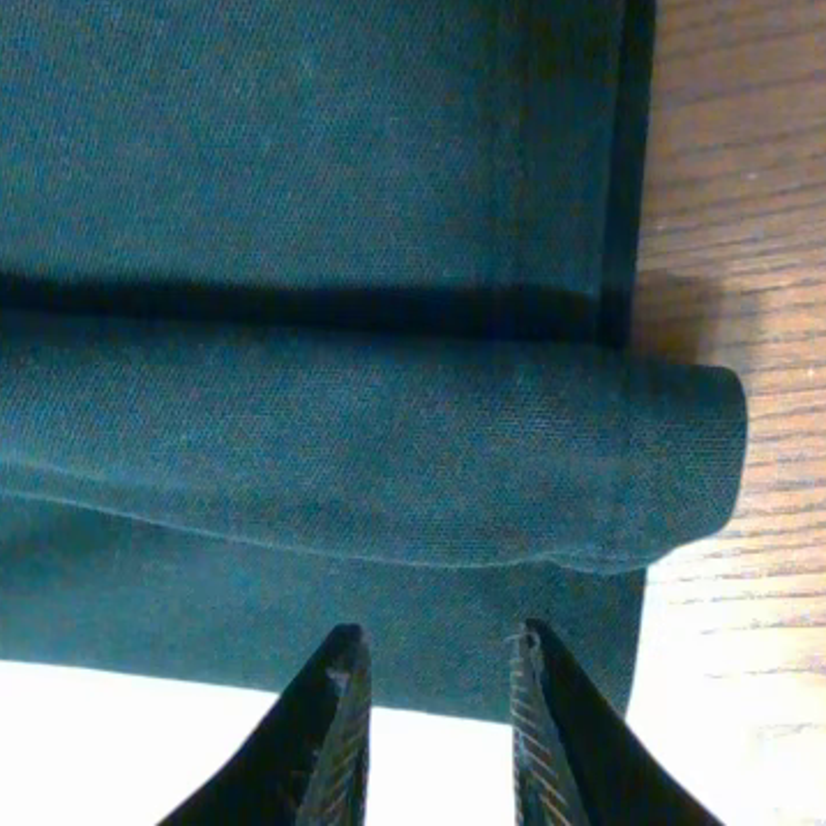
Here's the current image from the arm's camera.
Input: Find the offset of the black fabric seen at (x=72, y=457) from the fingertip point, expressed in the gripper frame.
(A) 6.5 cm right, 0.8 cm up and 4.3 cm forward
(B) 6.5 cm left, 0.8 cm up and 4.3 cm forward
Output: (B)
